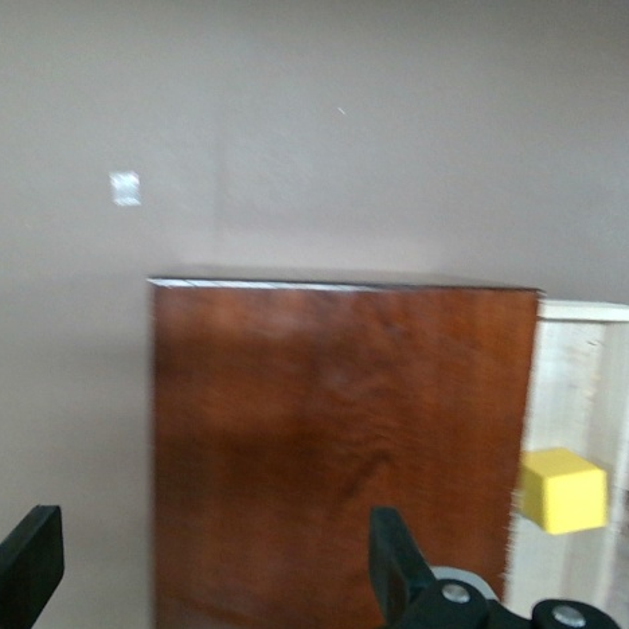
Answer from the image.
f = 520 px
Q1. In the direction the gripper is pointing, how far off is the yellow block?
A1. Approximately 23.5 cm.

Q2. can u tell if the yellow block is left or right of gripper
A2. Right.

